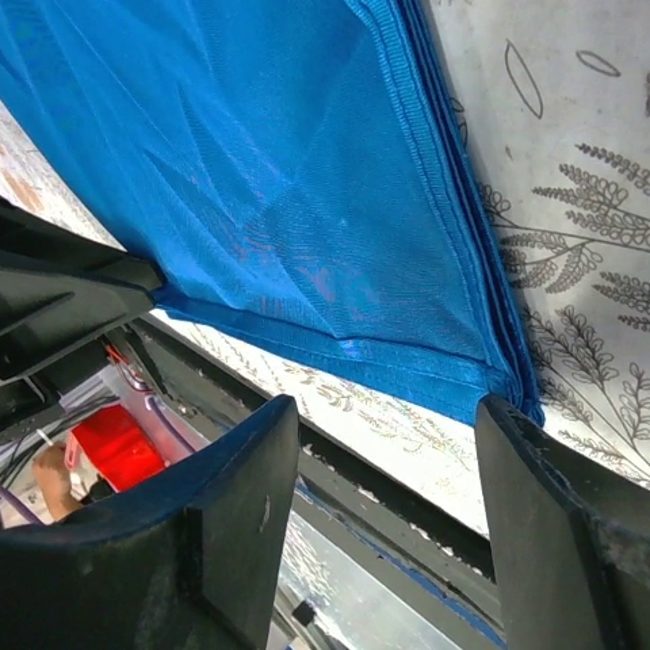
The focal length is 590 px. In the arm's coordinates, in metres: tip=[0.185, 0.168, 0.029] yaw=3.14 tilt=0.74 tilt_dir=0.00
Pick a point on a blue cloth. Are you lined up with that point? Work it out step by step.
Blue cloth: at (239, 122)
Where the gripper would land if lowered vertically: (442, 351)
Gap right in the image ≈ -0.075 m
Gap up in the image ≈ 0.039 m
Image right, in the arm's axes = (cos(yaw), sin(yaw)) = (cos(3.14), sin(3.14)) = (-1.000, 0.002)
Image up, in the arm's axes = (-sin(yaw), cos(yaw)) = (-0.002, -1.000)
Move = gap right × image right + gap up × image up = -0.075 × (-1.000, 0.002) + 0.039 × (-0.002, -1.000) = (0.075, -0.039) m
Goal = tip + move = (0.185, 0.168) + (0.075, -0.039) = (0.260, 0.129) m
Length of the move = √(0.075² + (-0.039)²) = 0.085 m
Lined up (within 0.02 m)? 0.085 ≥ 0.02, so no
